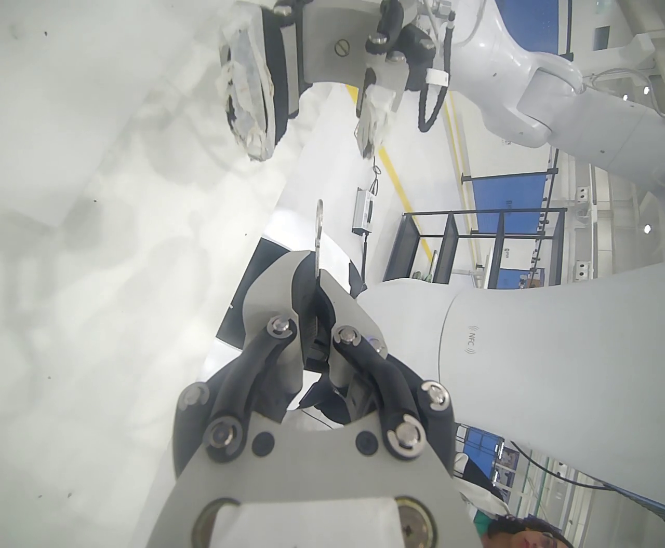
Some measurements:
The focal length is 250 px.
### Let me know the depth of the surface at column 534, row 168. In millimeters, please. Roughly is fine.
3471

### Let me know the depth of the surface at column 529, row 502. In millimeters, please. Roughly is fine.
3589

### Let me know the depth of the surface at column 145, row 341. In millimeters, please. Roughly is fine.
203

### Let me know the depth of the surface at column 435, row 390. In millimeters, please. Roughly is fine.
75

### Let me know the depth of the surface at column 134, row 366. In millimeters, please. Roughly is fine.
198

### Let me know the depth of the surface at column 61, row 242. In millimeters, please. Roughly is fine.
152

